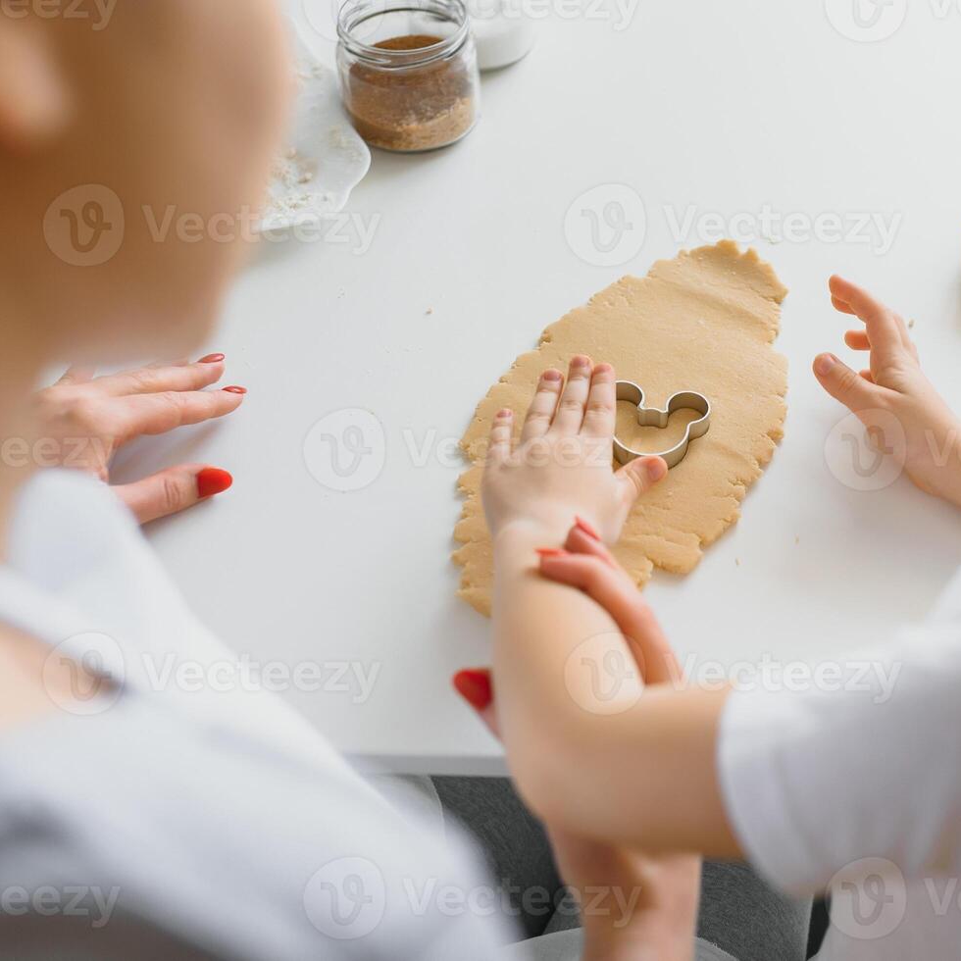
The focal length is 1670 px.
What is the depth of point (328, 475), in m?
0.798
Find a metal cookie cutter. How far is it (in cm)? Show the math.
Pixel: (662, 422)
Endpoints: (612, 439), (711, 416)
Size in the image = √((711 - 612)² + (439 - 416)²) = 102 px
Physical size ≈ 5.0 cm
Depth = focal length × physical size / size in the image = 1670 × 5.0 / 102 = 81.9 cm
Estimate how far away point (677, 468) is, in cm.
80.4
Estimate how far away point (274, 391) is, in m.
0.835
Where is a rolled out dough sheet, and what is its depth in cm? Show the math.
Pixel: (666, 359)
Endpoints: (481, 612), (770, 267)
Size in the image = √((770 - 481)² + (612 - 267)²) = 450 px
Physical size ≈ 22.7 cm
Depth = focal length × physical size / size in the image = 1670 × 22.7 / 450 = 84.2 cm
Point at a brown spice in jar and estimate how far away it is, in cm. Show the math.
Pixel: (412, 99)
Endpoints: (345, 101), (475, 98)
Size in the image = √((475 - 345)² + (101 - 98)²) = 130 px
Physical size ≈ 7.3 cm
Depth = focal length × physical size / size in the image = 1670 × 7.3 / 130 = 93.8 cm
